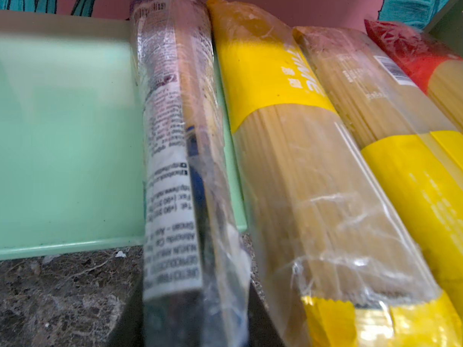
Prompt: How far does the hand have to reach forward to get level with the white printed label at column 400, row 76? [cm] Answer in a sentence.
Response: The gripper's remaining advance to be level with the white printed label at column 400, row 76 is 14.4 cm.

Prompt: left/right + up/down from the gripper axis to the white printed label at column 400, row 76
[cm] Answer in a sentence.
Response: The alignment correction needed for the white printed label at column 400, row 76 in the gripper's own frame is 17.1 cm right and 3.4 cm up.

